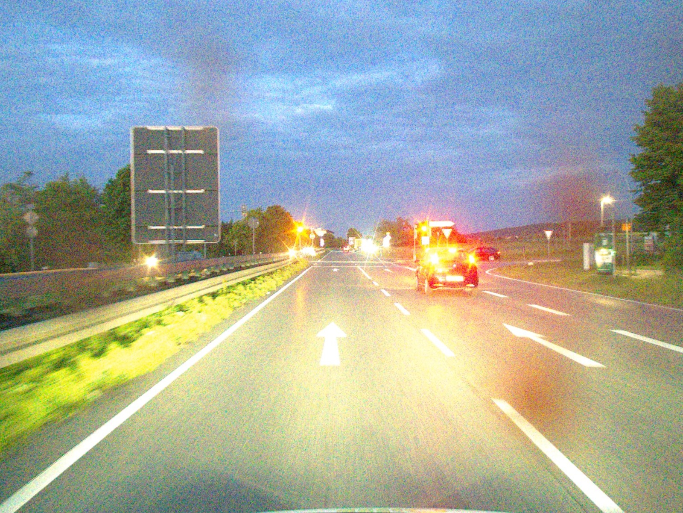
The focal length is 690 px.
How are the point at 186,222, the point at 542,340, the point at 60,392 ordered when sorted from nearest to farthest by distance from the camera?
the point at 60,392
the point at 542,340
the point at 186,222

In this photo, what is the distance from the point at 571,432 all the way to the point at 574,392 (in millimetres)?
1742

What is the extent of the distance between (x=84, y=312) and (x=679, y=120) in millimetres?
46459

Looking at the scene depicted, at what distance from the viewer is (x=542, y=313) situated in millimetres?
15717

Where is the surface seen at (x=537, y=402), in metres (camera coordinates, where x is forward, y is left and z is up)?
(6.89, -1.96, -1.39)

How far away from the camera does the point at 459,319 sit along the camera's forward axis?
14.6 m

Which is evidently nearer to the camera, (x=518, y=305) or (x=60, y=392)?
(x=60, y=392)

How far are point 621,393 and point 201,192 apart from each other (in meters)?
15.3

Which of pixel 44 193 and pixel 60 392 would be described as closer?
pixel 60 392

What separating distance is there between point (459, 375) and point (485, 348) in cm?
244

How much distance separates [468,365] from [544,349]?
6.98 ft

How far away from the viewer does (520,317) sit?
15.0 metres

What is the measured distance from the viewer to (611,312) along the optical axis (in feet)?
53.1

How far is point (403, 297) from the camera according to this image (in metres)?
20.7

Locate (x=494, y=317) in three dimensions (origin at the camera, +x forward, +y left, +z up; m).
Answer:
(14.91, -3.33, -1.26)

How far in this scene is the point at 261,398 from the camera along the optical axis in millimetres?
6919

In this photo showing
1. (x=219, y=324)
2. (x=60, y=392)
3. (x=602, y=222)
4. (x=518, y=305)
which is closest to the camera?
(x=60, y=392)

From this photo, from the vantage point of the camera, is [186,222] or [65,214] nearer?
[186,222]

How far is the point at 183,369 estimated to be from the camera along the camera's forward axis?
8.52 metres

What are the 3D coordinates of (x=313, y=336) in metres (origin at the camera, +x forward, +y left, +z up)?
(11.66, 0.46, -1.29)

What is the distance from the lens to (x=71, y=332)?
24.9 ft

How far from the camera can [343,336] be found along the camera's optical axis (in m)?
11.6

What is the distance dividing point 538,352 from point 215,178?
1294 cm
